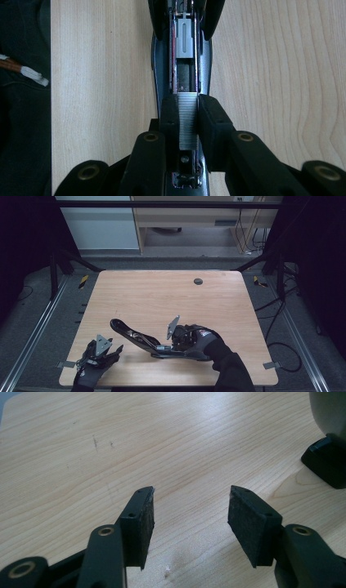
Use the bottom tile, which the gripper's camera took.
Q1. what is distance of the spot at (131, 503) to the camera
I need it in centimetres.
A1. 8.7 cm

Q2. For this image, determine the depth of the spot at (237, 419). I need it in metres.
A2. 0.223 m

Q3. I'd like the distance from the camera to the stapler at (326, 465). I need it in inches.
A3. 6.0 in

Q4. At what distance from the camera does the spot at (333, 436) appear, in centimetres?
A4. 12.0 cm

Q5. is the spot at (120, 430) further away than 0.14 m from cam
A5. yes

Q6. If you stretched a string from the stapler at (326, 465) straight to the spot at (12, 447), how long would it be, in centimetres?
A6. 40.3 cm

